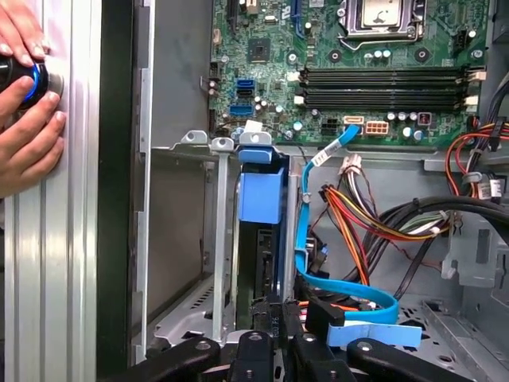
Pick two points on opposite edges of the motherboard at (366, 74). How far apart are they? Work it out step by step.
Physical size ≈ 24.0 cm
Opposite edges: (209, 74), (485, 74)
Apparent size = 485 − 209 = 276 px
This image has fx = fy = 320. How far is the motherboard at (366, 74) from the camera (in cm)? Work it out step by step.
Depth = focal length × physical size ÷ apparent size = 320 × 24.0 ÷ 276 = 27.8 cm
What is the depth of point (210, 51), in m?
0.317
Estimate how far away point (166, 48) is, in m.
0.234
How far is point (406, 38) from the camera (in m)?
0.277
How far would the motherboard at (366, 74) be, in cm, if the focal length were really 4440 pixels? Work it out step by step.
Depth = focal length × physical size ÷ apparent size = 4440 × 24.0 ÷ 276 = 386.1 cm
